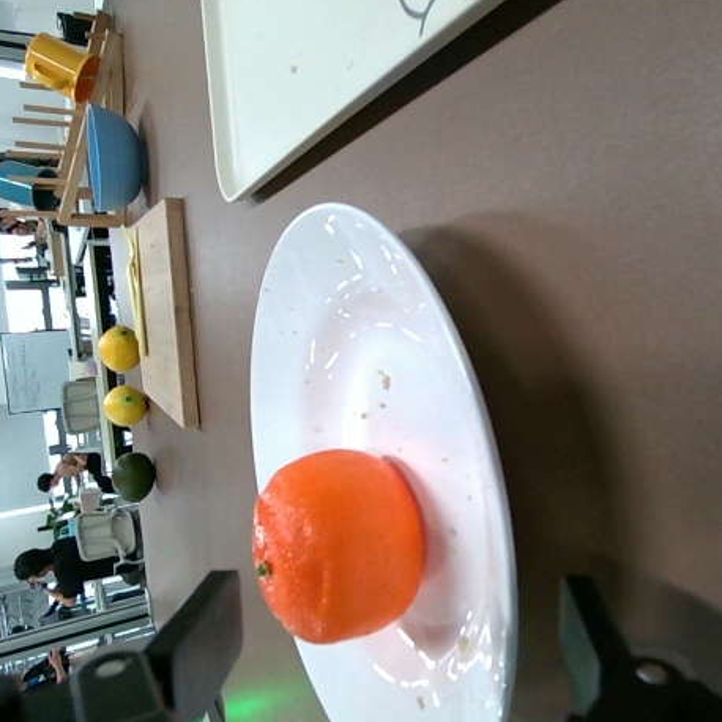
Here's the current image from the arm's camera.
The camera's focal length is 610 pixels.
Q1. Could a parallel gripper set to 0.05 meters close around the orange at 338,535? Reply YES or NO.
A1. NO

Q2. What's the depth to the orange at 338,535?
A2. 21.9 centimeters

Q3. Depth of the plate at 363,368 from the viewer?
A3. 27.8 centimeters

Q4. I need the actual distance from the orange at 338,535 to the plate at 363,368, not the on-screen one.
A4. 8.5 centimeters

